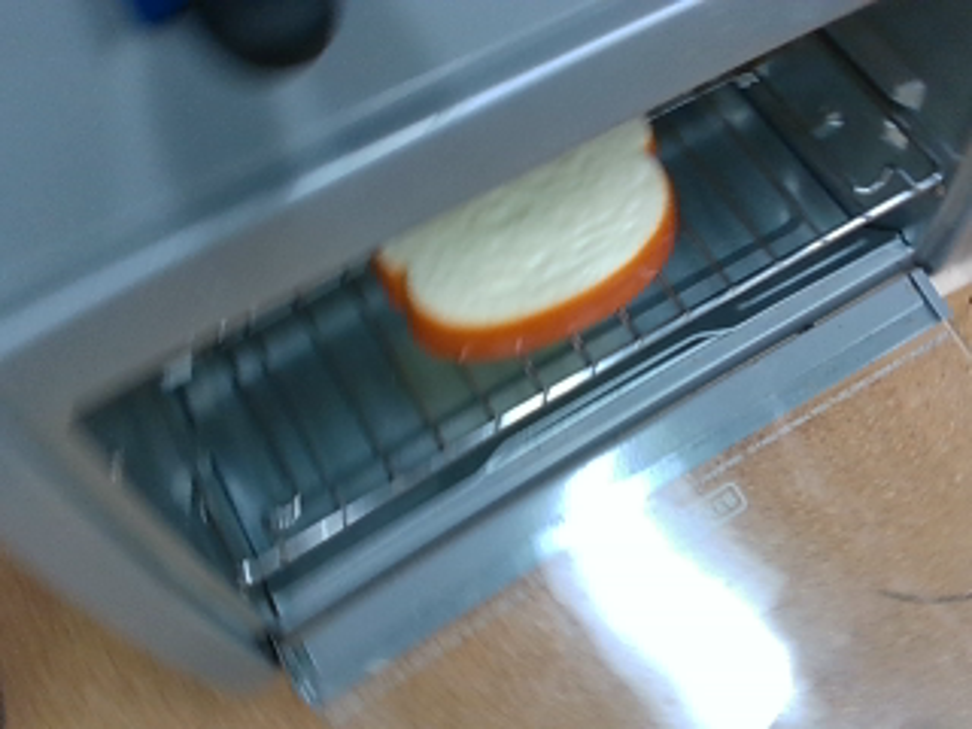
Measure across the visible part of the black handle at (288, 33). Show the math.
Physical size ≈ 1.7 cm
Edge pixels: (211, 33), (332, 33)
Size in pixels = 332 − 211 = 121 px
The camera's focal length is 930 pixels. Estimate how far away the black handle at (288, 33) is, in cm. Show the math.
Distance from the camera = focal length × physical size ÷ size in pixels = 930 × 1.7 ÷ 121 = 13.1 cm
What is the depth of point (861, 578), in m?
0.393
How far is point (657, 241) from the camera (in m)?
0.295
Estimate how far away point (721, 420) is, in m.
0.355
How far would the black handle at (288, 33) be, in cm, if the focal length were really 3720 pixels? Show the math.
Distance from the camera = focal length × physical size ÷ size in pixels = 3720 × 1.7 ÷ 121 = 52.3 cm
